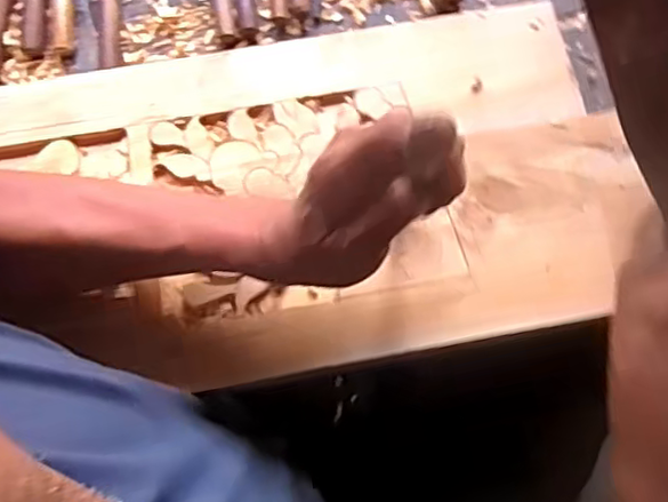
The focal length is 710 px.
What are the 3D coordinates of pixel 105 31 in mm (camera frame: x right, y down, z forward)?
(-195, -195, 670)

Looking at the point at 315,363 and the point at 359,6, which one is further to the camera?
the point at 359,6

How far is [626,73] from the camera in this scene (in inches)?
9.68

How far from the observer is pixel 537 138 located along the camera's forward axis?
0.515 metres

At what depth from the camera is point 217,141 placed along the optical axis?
0.562 m

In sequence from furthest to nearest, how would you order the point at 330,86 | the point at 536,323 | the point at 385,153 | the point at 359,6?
the point at 359,6 → the point at 330,86 → the point at 536,323 → the point at 385,153

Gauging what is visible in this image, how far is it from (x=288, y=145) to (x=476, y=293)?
182mm

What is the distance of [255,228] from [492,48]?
0.812 feet

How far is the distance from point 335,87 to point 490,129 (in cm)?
12.5

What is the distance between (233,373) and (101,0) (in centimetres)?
37.3

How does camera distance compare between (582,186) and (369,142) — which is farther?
(582,186)

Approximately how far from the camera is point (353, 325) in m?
0.503

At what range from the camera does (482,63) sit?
21.17 inches

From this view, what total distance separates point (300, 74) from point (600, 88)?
9.87 inches

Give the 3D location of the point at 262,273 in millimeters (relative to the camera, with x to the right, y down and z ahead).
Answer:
(-40, 13, 438)

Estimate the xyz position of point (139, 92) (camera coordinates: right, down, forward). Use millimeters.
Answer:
(-143, -122, 574)

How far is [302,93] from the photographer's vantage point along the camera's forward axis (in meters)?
0.558

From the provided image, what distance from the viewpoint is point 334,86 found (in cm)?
55.5

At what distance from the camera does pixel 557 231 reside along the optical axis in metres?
0.492

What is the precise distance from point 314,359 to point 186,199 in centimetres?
13.6

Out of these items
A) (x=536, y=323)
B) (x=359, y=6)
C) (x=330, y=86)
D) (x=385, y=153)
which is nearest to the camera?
(x=385, y=153)

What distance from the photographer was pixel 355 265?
40.3 centimetres

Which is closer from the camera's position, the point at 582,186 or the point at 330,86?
the point at 582,186
